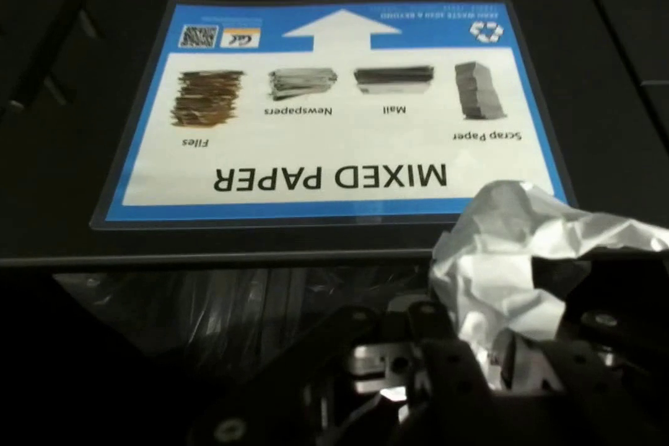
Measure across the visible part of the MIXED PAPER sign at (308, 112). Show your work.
True span ≈ 29.6 cm
Endpoints: (131, 115), (546, 108)
Span in the image = √((546 - 131)² + (115 - 108)²) = 415 px
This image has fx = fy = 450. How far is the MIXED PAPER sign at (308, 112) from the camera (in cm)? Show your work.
Depth = focal length × true span / span in the image = 450 × 29.6 / 415 = 32.1 cm
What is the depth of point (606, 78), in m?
0.348
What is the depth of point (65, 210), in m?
0.277
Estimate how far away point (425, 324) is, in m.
0.119
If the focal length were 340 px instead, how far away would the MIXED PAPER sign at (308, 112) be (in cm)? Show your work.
Depth = focal length × true span / span in the image = 340 × 29.6 / 415 = 24.3 cm
